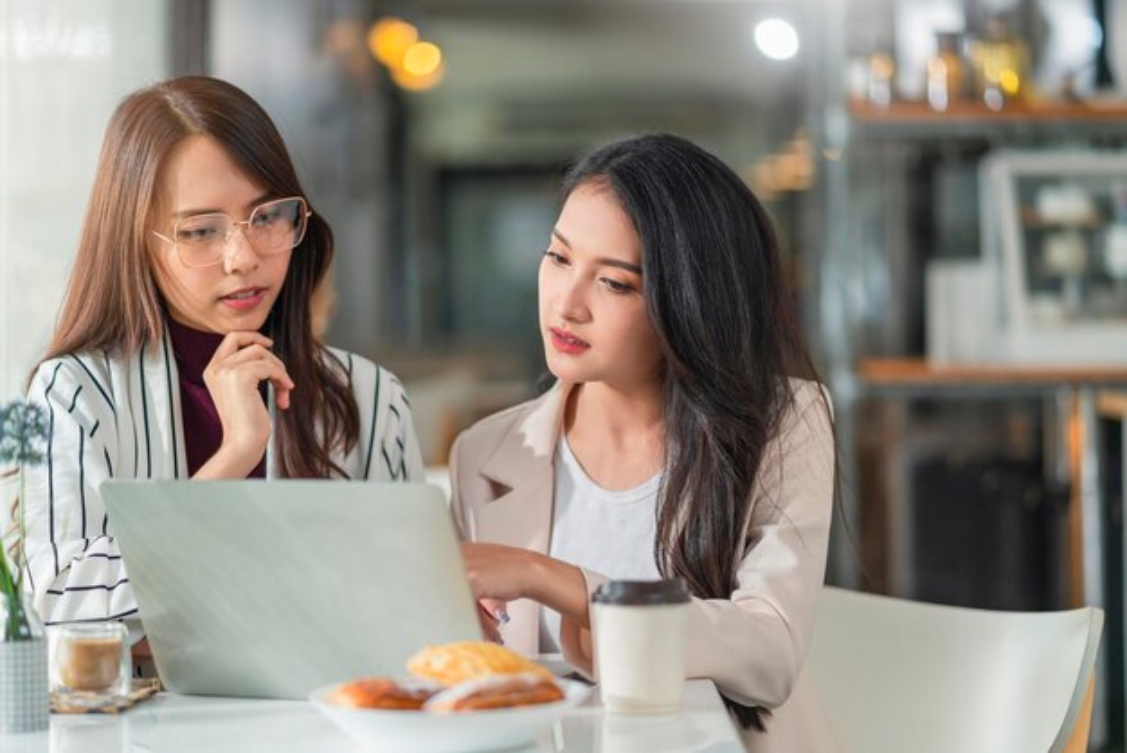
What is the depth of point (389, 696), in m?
2.762
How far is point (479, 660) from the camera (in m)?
2.805
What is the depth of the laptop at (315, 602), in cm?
288.2
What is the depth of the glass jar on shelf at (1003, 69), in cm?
737.5
